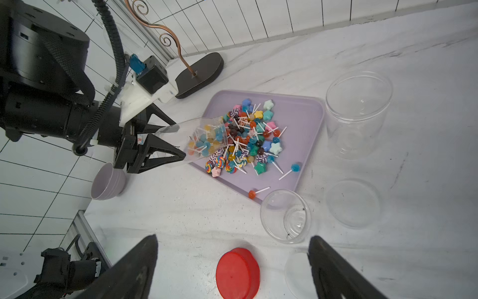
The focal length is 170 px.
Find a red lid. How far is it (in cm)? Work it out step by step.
Position in the image: (238, 273)
Endpoints: (215, 273), (259, 273)
Apparent size = 259 - 215 = 44 px
Actual size ≈ 7.2 cm
Distance = focal length * actual size / apparent size = 170 * 7.2 / 44 = 27.8 cm
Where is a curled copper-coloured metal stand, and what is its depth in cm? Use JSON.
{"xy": [143, 23], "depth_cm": 44.5}
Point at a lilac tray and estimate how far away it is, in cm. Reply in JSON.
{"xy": [297, 111], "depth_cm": 35.2}
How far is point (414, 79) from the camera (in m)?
0.273
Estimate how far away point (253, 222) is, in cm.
31.1
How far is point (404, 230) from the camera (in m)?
0.214
